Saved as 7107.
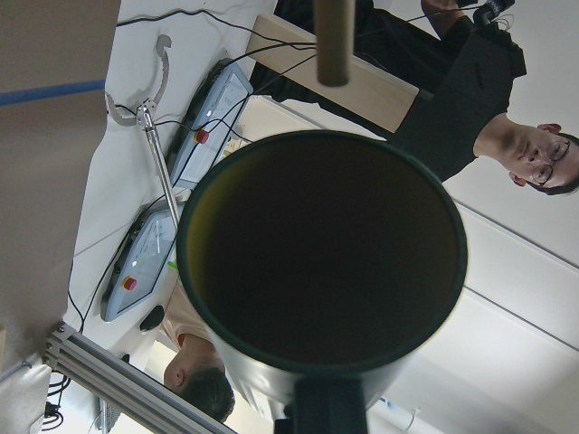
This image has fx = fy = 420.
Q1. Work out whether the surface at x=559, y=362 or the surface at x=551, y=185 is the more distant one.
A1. The surface at x=559, y=362.

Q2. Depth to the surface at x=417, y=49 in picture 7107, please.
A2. 4.1ft.

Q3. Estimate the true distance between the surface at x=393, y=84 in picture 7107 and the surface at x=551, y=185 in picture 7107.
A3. 2.2ft.

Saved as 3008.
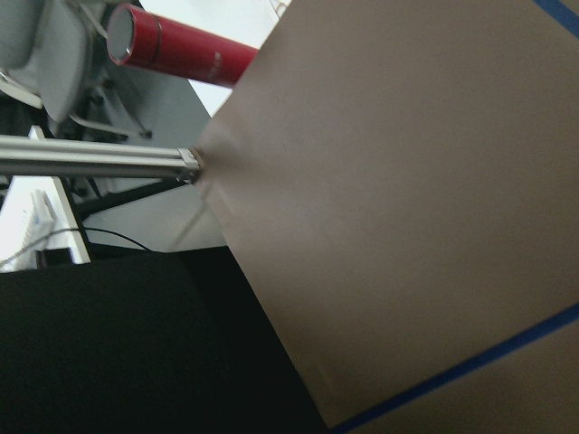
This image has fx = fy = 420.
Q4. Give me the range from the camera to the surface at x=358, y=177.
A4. 1.2ft.

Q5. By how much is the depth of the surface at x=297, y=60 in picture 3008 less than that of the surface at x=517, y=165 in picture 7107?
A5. 2.9ft.

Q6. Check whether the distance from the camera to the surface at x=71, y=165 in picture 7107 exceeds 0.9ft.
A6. Yes.

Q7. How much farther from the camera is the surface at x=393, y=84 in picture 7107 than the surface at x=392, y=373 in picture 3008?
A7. 1.9ft.

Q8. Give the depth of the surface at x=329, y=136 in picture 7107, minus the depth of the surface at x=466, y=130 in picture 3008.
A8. -0.6ft.

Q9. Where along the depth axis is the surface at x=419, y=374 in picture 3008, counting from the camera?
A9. 1.1ft.

